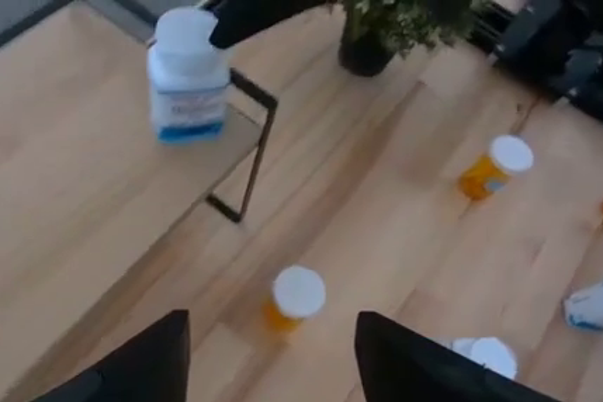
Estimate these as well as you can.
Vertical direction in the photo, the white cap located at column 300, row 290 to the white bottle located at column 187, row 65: up.
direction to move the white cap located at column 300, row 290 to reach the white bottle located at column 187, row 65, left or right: left
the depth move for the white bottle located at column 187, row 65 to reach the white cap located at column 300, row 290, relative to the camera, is farther
